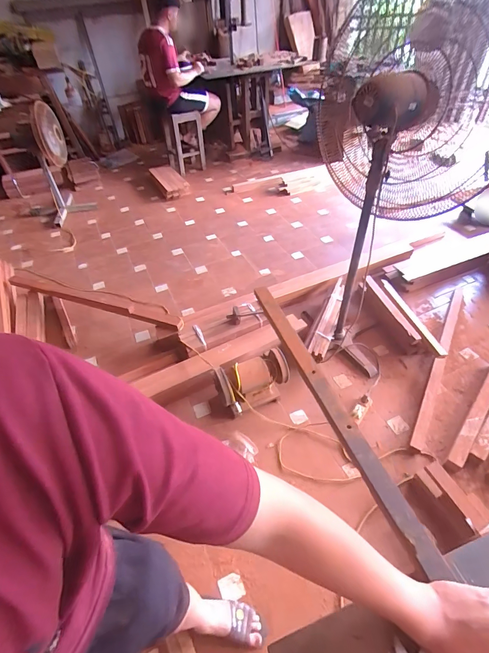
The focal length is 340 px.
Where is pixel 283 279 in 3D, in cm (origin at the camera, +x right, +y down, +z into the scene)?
(26.0, -31.0, 221.8)

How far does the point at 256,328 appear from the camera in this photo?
1.727 metres

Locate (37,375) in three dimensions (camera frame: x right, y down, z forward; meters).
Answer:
(-0.101, 0.024, 0.165)

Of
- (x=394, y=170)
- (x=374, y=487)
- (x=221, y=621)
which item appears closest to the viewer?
(x=374, y=487)

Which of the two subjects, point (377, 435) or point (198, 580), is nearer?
point (198, 580)

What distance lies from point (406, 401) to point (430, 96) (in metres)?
1.221

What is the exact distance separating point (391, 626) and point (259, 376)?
1.044m

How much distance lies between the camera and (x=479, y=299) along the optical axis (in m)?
2.092

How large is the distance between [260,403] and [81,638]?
44.38 inches

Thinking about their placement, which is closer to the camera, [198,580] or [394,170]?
[198,580]

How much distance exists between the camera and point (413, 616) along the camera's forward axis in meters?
0.349

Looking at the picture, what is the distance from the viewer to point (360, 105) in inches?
42.70

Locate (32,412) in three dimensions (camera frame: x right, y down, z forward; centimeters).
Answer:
(-10.0, 4.1, 15.9)

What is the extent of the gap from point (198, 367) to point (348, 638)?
1.258 metres

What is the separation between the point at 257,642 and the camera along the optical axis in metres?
1.010

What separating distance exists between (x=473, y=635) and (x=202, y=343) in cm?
141.3

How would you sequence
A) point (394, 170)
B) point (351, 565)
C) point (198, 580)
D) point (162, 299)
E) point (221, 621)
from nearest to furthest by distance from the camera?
point (351, 565) → point (221, 621) → point (198, 580) → point (394, 170) → point (162, 299)

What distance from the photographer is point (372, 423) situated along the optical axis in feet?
5.042

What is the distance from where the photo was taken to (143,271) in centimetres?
244.7

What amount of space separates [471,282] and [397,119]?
1533 mm

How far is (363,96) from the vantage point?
1067 millimetres

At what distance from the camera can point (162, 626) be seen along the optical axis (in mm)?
585

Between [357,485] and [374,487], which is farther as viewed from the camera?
[357,485]
